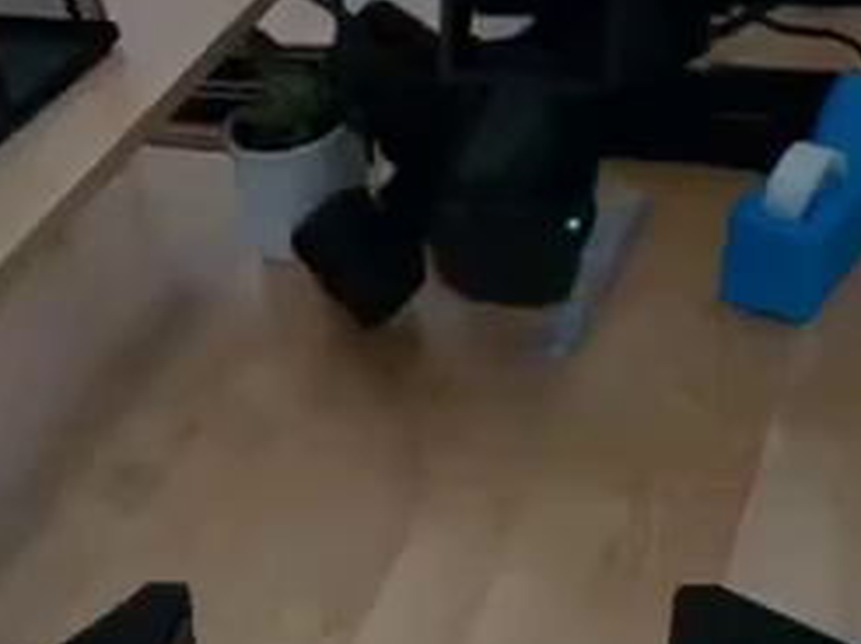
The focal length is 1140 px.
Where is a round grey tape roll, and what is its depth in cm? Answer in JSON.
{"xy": [813, 166], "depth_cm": 50.8}
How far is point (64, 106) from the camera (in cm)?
51.9
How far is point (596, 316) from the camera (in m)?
0.567
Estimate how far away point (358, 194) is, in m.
0.543
